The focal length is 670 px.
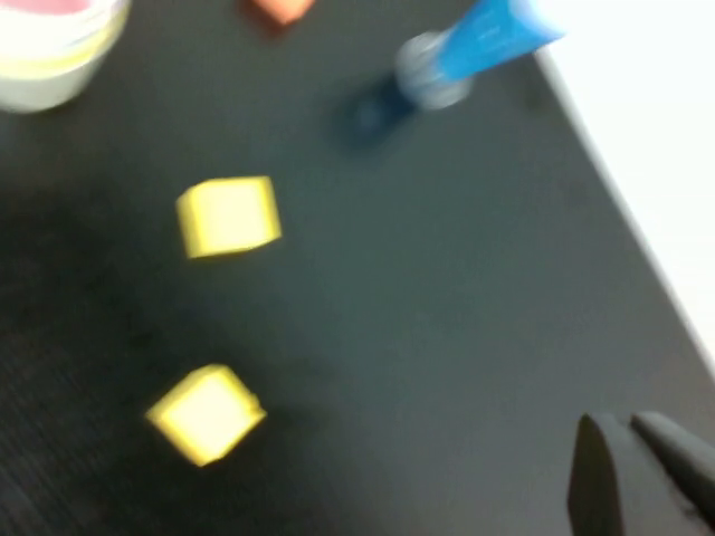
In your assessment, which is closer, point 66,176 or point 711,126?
point 66,176

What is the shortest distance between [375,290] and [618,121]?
27.3cm

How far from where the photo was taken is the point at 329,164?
44.6 centimetres

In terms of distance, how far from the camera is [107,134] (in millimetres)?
383

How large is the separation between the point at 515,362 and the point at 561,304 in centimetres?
6.4

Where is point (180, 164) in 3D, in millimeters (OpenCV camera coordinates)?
(-99, -66, 399)

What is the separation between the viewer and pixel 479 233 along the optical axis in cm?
49.3

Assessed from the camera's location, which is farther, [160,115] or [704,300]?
[704,300]

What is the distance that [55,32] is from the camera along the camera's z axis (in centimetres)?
28.8

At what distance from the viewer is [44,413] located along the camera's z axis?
0.35 m

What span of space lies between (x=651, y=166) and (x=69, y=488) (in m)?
0.50

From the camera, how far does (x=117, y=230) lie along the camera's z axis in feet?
1.24

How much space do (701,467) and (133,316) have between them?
32.9cm

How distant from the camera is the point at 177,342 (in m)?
0.38

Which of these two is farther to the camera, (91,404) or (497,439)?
(497,439)

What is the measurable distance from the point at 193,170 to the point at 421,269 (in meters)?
0.17

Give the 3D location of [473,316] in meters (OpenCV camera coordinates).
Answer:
(0.089, 0.029, 0.481)

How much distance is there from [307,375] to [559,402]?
0.20 metres

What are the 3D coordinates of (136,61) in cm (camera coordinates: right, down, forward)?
(-12.3, -12.5, 39.7)

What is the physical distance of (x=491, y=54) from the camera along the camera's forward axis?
1.428 feet

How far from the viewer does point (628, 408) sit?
537mm
